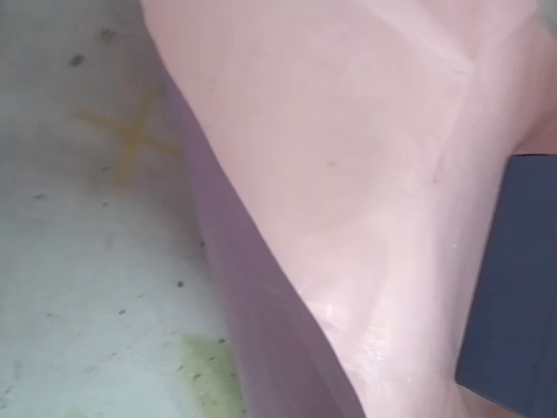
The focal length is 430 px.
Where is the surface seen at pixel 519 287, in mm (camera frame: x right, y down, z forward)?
(126, 38, 206)

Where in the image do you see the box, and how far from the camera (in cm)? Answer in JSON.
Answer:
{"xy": [541, 289], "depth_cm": 19.5}

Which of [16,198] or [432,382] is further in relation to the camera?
[432,382]

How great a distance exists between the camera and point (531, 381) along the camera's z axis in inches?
7.51

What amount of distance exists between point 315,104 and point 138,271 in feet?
0.28

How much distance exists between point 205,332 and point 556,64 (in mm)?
251

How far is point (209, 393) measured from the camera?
0.567 feet

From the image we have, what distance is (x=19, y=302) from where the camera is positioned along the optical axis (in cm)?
14.8

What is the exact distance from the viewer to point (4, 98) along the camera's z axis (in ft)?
0.47

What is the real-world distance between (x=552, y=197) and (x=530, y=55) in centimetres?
8.8

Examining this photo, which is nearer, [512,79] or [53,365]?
[53,365]

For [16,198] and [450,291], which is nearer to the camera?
[16,198]

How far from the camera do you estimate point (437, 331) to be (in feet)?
0.71

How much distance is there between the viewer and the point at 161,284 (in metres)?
0.16

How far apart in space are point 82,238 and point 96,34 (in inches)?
2.34

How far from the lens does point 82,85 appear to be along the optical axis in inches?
5.96

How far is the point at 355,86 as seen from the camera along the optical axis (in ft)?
0.59

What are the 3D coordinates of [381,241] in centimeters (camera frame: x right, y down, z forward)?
(4.8, 1.4, 19.4)
